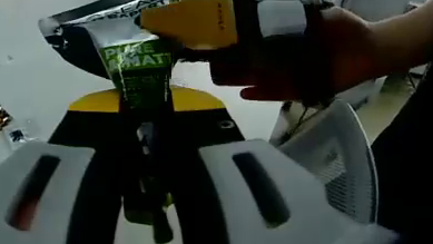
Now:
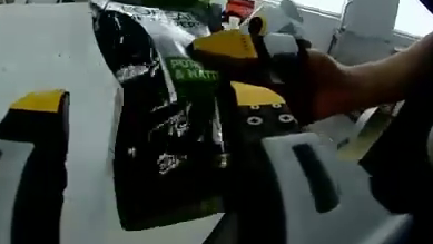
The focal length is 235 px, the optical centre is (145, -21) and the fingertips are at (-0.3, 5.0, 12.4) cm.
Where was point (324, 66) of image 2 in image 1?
[344, 25]
